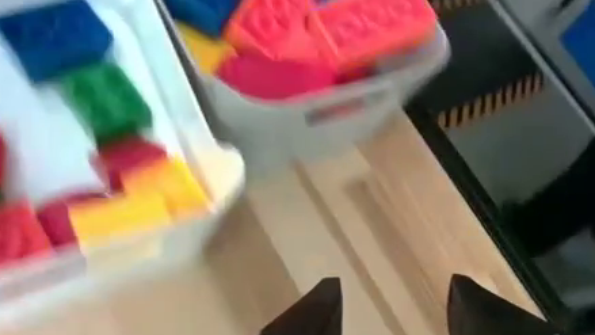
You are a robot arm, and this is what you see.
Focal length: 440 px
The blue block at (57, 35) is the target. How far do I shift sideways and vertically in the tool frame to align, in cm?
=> In the end effector's frame, pointing the fingers straight at the blue block at (57, 35) calls for a shift of 16.8 cm to the left and 7.1 cm up.
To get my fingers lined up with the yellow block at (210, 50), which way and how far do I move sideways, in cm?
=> The side-to-side move that centers the gripper on the yellow block at (210, 50) is 9.2 cm to the left.
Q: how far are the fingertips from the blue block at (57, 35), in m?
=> The distance separating the blue block at (57, 35) from the fingertips is 0.240 m.
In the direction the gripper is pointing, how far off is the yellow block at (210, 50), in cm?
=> Looking down the gripper's axis, the fingertips are behind the yellow block at (210, 50) by 17.2 cm.
